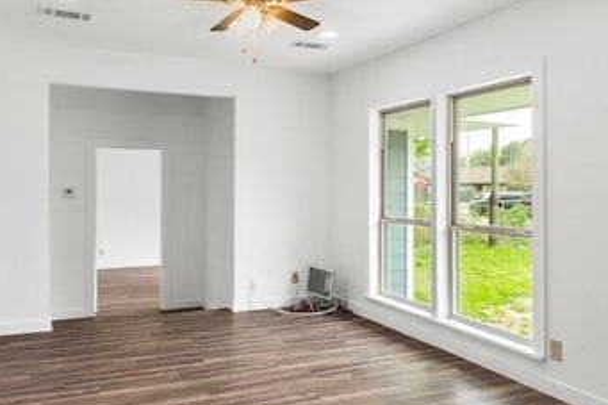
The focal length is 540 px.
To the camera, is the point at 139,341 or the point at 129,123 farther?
the point at 129,123

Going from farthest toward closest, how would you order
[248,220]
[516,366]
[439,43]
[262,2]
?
[248,220], [439,43], [516,366], [262,2]

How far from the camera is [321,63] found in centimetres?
569

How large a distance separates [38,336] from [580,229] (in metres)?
4.56

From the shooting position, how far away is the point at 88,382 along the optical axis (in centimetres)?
379

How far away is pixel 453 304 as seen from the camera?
477 cm

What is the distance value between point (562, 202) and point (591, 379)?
3.60 feet

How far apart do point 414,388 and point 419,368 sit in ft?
1.42

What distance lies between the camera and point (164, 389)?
12.0 ft

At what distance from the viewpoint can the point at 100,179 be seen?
946 centimetres

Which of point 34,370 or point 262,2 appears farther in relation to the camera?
point 34,370

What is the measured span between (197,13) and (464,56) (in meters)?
2.17

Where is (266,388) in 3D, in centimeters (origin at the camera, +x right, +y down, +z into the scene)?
(-26, 127, 373)

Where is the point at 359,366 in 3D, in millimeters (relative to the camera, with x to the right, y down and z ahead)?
(416, 1252, 4194)

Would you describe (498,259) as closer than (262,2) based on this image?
No

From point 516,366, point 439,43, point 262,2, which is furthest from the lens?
point 439,43

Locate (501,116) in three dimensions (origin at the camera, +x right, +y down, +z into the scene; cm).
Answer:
(155, -68, 425)

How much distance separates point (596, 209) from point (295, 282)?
3.54 metres

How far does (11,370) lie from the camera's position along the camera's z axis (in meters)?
3.99

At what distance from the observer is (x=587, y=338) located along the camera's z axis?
3.44 metres

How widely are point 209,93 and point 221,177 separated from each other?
0.99 meters

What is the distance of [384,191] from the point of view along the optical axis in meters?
5.73

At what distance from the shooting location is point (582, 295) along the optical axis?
11.4 feet
